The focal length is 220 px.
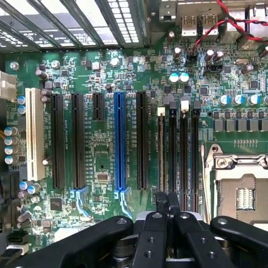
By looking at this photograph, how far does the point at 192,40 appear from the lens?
0.643ft

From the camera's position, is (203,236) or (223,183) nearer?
(203,236)

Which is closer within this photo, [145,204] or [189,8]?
[189,8]

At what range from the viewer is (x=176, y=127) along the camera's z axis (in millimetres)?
202

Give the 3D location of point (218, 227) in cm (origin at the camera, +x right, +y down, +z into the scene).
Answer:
(3.9, 4.3, 9.7)

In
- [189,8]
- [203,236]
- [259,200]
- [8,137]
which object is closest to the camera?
[203,236]

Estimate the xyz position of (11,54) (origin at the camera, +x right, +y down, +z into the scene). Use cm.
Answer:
(-12.1, -7.8, 22.3)

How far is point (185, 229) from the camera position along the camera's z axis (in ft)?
0.316

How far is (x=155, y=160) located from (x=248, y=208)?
9.6 centimetres

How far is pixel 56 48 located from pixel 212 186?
0.640ft

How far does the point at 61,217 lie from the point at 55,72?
0.142 meters

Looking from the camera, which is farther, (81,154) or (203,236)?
(81,154)

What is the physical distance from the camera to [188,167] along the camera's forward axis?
20.0 centimetres

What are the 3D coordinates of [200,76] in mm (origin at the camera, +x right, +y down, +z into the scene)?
(62, -53, 200)

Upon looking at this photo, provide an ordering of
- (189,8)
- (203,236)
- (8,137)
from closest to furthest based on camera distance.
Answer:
(203,236) → (189,8) → (8,137)

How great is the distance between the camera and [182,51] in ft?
0.659

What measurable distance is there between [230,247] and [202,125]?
123 millimetres

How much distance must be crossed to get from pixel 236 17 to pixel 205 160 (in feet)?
0.402

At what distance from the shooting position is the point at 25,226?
0.724 feet

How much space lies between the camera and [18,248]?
21.7 centimetres

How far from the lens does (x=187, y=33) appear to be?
0.185m

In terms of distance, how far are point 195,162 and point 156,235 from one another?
121 mm

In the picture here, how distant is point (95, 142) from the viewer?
21.4 centimetres
